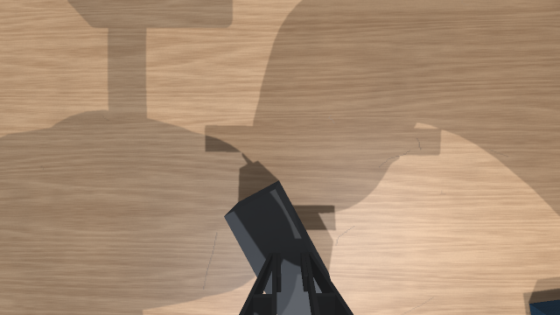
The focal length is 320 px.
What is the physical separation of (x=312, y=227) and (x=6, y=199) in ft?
0.618

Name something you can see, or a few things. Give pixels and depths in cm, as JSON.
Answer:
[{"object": "block", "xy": [275, 234], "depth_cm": 15.0}]

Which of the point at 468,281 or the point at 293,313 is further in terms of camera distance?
the point at 468,281

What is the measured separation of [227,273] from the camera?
7.50 inches

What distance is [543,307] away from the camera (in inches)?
6.95

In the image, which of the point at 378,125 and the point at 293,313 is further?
the point at 378,125

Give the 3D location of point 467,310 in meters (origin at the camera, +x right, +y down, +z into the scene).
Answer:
(0.109, 0.089, 0.185)

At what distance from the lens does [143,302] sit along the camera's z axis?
0.194 m

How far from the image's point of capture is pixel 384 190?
184mm

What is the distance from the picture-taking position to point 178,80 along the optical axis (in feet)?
0.615

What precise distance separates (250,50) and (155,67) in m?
0.058

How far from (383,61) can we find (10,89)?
0.732ft

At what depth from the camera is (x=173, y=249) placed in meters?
0.192

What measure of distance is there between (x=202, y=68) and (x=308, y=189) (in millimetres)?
94

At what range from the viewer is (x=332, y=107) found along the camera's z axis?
184mm

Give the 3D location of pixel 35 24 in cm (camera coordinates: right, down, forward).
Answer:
(-14.7, -7.9, 19.0)

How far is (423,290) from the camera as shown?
0.609ft
